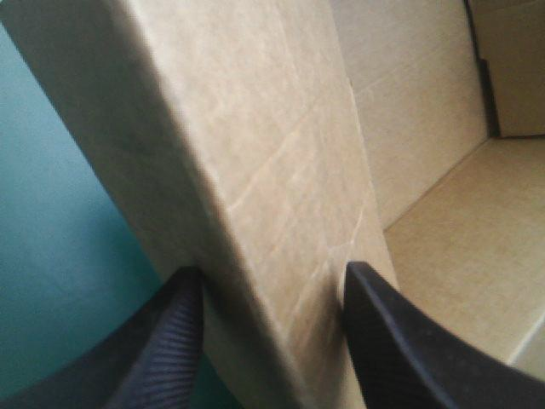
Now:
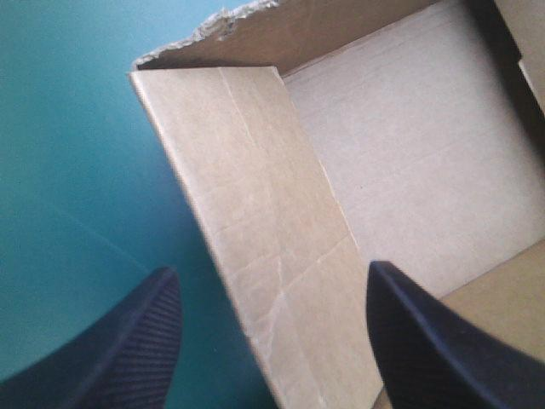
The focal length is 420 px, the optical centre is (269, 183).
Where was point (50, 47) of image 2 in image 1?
out of view
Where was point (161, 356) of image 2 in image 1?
on the gripper
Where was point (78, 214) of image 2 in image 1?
out of view
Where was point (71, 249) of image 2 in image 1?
out of view
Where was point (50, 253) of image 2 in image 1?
out of view
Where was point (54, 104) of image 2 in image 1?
out of view
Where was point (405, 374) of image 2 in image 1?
on the gripper
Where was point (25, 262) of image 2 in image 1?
out of view
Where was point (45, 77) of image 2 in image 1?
out of view
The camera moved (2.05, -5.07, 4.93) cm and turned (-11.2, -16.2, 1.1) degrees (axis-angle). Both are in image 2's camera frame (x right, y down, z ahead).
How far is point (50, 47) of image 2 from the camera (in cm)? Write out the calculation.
Match in image 1: out of view, so can't triangulate
Depth ≈ 26.8 cm
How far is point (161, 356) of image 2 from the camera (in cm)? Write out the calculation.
Match in image 1: it moves with the camera, so can't triangulate
Depth ≈ 10.1 cm
